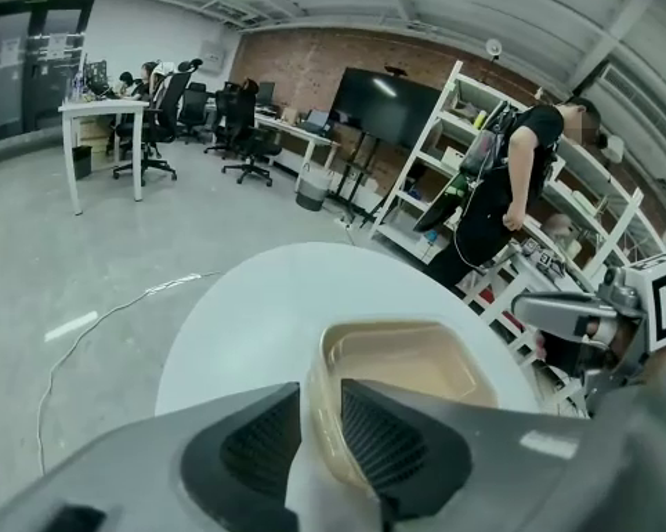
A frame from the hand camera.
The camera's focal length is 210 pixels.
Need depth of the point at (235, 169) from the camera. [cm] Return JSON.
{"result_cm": 254.3}

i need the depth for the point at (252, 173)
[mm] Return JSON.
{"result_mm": 2615}

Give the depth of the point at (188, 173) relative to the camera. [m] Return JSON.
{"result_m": 1.943}

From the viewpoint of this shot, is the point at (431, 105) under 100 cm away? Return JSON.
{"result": false}

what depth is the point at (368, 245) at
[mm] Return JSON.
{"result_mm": 2114}

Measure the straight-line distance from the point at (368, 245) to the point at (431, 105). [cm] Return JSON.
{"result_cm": 158.7}

